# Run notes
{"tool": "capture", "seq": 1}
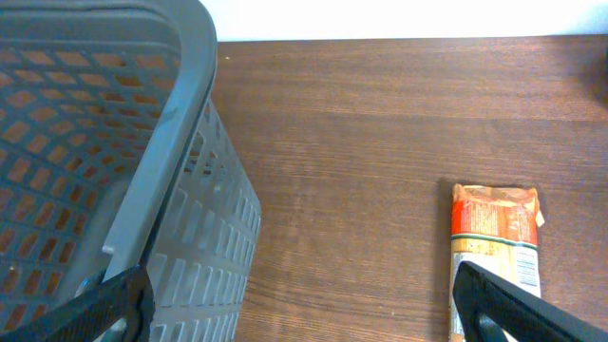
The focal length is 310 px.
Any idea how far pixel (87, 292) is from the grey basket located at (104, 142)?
About 377 millimeters.
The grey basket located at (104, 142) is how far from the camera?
About 388 millimeters.
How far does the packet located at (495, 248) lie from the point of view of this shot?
About 321 millimeters.
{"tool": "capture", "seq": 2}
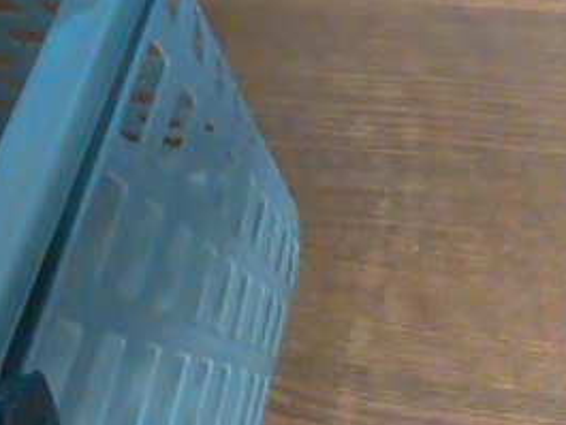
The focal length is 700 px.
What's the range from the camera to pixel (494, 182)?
About 393 millimeters.
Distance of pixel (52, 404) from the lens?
About 106 millimeters.
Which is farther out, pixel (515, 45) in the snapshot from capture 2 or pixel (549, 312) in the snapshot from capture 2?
Pixel (515, 45) in the snapshot from capture 2.
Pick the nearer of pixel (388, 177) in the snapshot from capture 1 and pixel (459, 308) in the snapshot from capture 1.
Pixel (459, 308) in the snapshot from capture 1.
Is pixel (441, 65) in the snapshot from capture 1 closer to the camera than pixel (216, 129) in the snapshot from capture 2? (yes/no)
No.
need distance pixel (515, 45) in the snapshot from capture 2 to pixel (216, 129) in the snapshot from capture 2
About 253 millimeters.
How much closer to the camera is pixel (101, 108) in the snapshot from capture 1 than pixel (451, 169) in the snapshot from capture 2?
87 millimeters.
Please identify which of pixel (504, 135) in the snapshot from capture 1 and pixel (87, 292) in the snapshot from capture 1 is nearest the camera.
Pixel (87, 292) in the snapshot from capture 1.
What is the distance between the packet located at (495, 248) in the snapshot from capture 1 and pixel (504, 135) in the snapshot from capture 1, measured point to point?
About 168 millimeters.
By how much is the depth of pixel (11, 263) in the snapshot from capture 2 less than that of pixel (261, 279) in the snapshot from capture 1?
254 millimeters.
